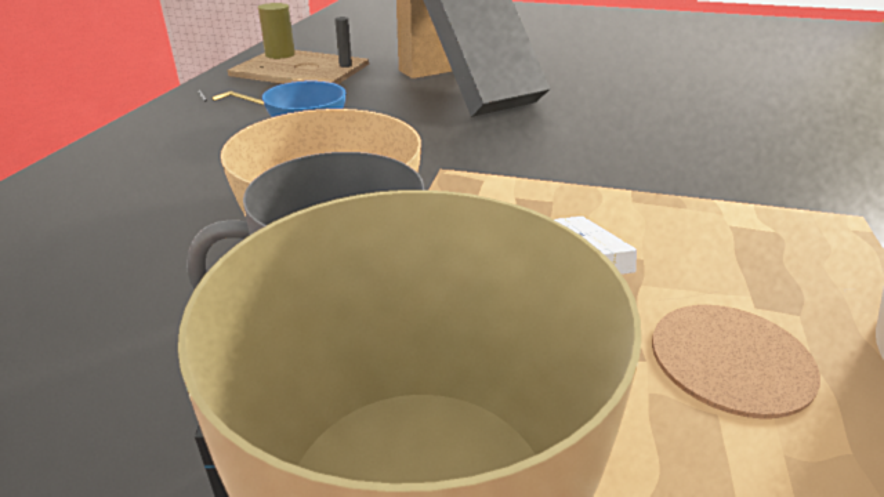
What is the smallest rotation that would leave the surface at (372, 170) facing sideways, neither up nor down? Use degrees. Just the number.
0
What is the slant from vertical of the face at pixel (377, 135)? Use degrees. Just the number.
9
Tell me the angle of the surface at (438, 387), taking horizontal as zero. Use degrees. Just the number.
73
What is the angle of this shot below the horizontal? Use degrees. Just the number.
34
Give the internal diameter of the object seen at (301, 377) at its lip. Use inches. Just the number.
6.2
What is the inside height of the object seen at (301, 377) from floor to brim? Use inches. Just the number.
4.8
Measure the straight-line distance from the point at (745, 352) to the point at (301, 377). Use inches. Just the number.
10.4
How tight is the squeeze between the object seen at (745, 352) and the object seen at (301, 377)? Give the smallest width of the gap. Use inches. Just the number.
3.8
